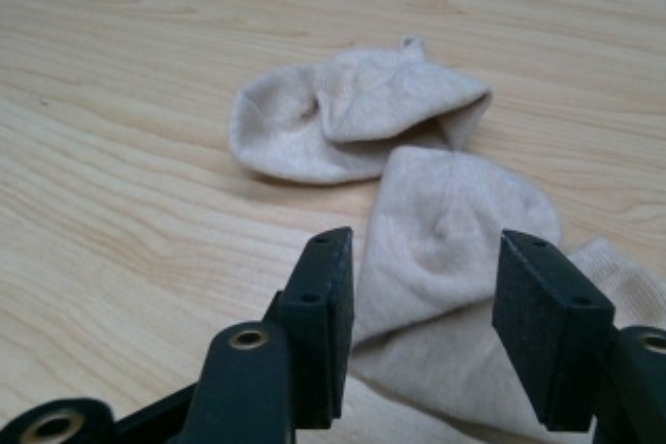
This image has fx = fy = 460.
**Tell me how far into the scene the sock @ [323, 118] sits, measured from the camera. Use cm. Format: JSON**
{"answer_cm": 19.5}

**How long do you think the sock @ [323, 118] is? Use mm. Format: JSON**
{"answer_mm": 105}

